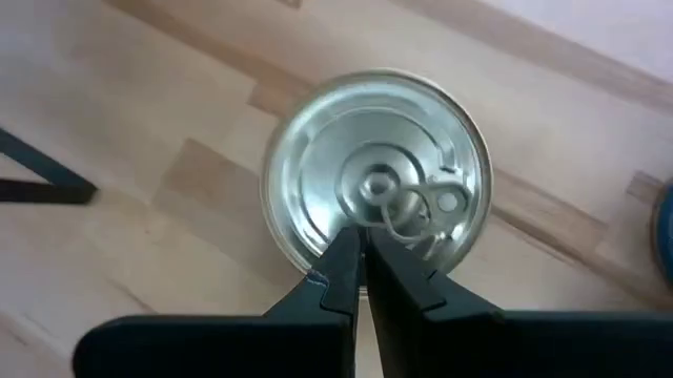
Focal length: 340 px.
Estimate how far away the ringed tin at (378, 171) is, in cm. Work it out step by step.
Physical size ≈ 9.0 cm
Edge pixels: (264, 171), (491, 171)
Size in pixels = 491 - 264 = 227 px
Depth = focal length × physical size / size in pixels = 340 × 9.0 / 227 = 13.5 cm
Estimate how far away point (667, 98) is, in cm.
16.3
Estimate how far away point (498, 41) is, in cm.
17.4
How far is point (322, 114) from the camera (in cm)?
13.7
